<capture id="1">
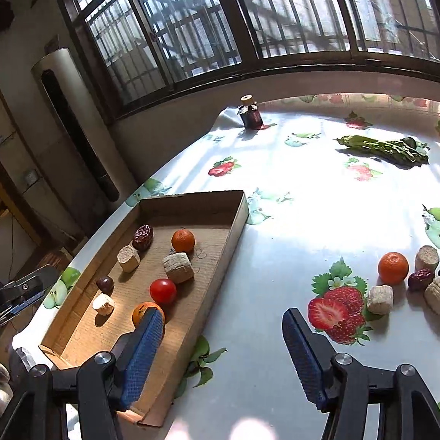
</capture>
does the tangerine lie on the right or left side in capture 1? right
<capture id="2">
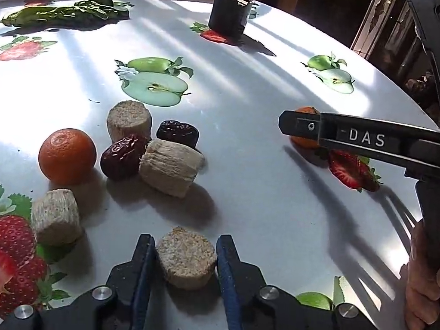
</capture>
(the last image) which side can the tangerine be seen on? left
